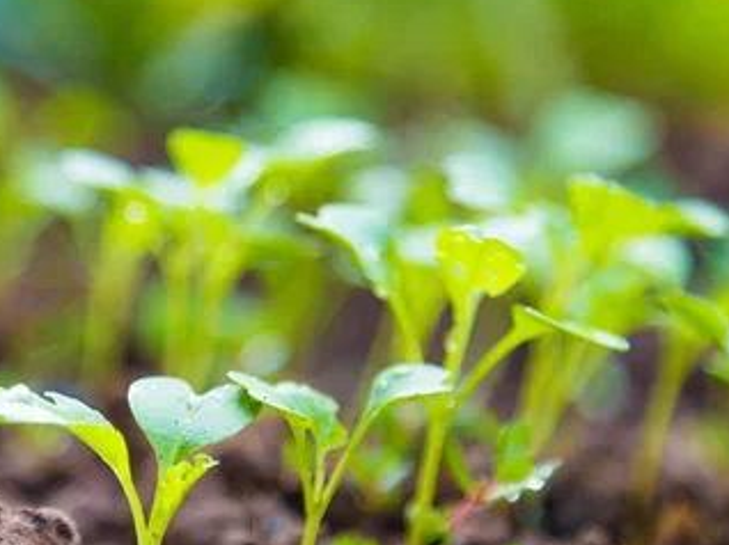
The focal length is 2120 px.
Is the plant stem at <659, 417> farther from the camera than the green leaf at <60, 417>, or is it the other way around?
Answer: plant stem
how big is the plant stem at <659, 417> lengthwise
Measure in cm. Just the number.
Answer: 3.0
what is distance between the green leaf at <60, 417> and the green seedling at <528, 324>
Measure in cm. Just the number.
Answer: 6.8
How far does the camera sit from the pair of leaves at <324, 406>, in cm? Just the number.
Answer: 26.8
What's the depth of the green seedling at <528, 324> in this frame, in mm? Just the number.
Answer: 282
